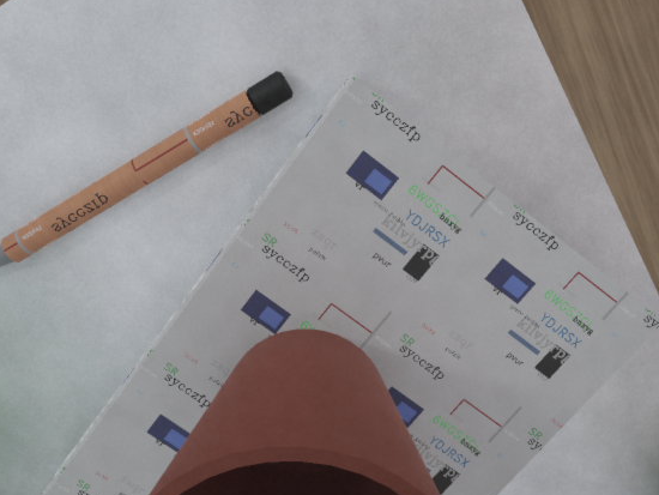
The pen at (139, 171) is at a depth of 8.4 in.
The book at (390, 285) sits 8.1 in from the camera.
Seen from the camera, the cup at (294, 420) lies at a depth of 5.3 in.
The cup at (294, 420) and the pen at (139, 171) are 4.4 in apart.
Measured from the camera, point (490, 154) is 8.8 in away.
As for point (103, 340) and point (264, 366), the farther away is point (103, 340).
